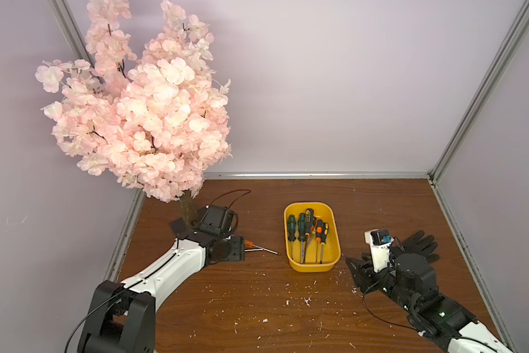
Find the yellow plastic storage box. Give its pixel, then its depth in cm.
(327, 257), 99.5 cm
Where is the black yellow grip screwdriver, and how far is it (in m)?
(325, 226), 1.041 m
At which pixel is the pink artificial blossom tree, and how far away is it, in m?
(153, 120), 0.591 m
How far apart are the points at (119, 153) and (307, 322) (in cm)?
64.4
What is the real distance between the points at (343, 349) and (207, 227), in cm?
48.5
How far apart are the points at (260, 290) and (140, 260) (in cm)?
41.0
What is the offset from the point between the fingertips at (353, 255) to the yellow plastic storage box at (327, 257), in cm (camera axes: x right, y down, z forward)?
-2.8, 4.1, 20.9
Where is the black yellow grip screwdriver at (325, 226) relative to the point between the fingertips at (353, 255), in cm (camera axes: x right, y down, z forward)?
-2.6, -5.4, 25.5
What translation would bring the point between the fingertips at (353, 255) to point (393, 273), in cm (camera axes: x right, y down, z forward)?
5.5, 1.8, -11.5
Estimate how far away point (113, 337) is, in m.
0.449
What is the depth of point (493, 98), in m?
0.953
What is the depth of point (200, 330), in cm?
86.3
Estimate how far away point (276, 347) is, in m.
0.829
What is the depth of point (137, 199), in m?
1.229
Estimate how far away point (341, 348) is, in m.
0.821
